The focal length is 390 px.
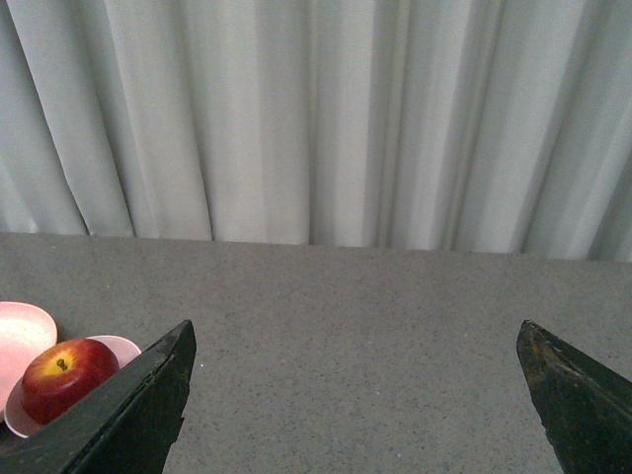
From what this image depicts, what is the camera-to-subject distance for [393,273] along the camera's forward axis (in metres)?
0.623

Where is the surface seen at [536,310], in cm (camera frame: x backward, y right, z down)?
(-54.9, 31.0, 9.7)

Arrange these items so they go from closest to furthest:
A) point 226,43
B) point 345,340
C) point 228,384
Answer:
point 228,384
point 345,340
point 226,43

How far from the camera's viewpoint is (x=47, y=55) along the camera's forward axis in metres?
0.535

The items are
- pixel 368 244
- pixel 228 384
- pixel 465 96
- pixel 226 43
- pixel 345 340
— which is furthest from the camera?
pixel 368 244

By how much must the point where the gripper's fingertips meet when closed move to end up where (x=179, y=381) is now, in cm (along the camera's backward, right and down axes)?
(1.1, -3.9, 1.0)

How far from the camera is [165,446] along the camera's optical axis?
3.36 inches

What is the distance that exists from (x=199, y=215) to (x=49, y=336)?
0.288 m

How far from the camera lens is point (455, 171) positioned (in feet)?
2.112

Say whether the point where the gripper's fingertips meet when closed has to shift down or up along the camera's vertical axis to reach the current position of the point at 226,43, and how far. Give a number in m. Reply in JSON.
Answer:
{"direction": "up", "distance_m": 0.293}

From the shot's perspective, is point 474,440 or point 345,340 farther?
point 345,340

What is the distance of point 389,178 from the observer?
2.207 feet

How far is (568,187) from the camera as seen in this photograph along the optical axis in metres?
0.641

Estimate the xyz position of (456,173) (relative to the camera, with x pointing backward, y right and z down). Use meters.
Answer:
(-0.650, 0.232, -0.113)

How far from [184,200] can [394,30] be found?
41.7cm

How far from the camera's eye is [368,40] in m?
0.531

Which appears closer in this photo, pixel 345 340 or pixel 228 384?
pixel 228 384

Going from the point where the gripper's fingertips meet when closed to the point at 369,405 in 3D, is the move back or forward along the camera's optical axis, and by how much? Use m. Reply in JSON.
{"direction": "forward", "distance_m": 0.315}

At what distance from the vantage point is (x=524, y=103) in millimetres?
575

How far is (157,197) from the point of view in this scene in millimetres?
650

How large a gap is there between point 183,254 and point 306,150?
0.271 metres

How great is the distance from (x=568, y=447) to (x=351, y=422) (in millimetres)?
346

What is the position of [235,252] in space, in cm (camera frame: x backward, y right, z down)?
(-66.9, -13.7, 1.8)

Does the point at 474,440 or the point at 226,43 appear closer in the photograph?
the point at 474,440

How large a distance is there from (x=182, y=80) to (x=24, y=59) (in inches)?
8.92

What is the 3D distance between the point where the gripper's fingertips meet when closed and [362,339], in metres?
0.413

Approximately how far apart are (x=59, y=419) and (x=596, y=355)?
1.892ft
